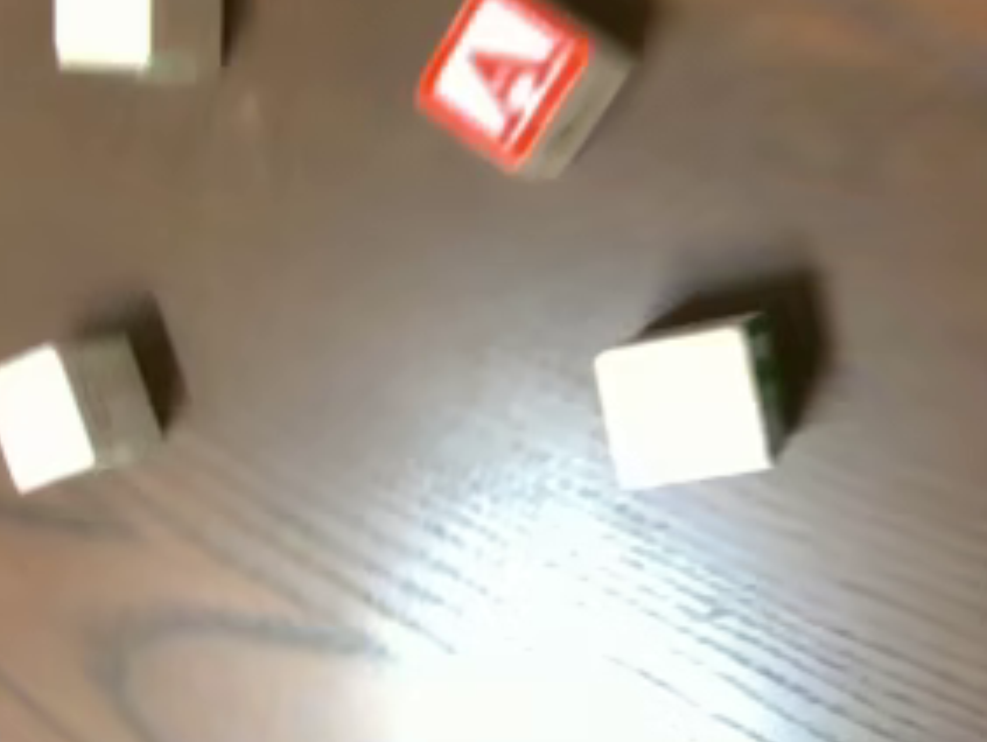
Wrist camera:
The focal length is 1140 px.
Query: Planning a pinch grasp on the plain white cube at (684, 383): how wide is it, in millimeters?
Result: Somewhere near 35 mm.
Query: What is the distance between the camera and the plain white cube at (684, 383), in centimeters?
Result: Somewhere near 23.3 cm.
